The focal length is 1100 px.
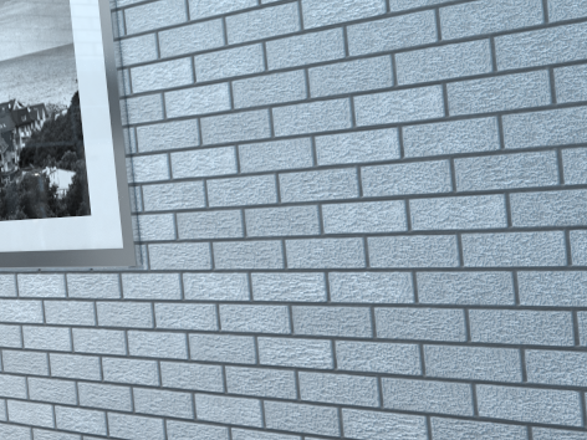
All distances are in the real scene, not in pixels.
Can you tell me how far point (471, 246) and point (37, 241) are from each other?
1.41 metres

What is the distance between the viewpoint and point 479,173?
2.03 meters

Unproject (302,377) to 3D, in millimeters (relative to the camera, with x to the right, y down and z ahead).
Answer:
(22, 340, 2419)

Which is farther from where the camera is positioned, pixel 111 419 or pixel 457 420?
pixel 111 419

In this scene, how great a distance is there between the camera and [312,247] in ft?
7.73

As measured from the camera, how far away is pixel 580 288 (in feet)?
6.27

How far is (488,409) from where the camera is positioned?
2082 mm

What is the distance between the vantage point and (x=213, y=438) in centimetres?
265

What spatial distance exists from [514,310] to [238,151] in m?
0.78

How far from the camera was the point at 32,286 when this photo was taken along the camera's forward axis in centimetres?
311

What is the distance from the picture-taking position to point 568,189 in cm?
190

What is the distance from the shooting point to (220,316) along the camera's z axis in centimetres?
259

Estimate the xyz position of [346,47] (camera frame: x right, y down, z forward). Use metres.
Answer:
(0.11, -0.35, 2.23)

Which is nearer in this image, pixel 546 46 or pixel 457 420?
pixel 546 46

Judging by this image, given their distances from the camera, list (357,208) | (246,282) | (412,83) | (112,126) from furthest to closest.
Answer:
(112,126)
(246,282)
(357,208)
(412,83)

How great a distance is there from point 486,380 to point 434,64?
609 millimetres

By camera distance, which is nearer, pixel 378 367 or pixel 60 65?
pixel 378 367

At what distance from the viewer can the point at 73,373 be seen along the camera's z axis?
9.91 ft

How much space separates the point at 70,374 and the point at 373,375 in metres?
1.07

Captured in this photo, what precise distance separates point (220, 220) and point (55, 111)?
0.65 m

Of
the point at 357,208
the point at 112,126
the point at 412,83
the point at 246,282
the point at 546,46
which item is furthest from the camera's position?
the point at 112,126

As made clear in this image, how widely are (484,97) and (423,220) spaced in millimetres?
280

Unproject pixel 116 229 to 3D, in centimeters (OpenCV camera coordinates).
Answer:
(-44, 2, 280)
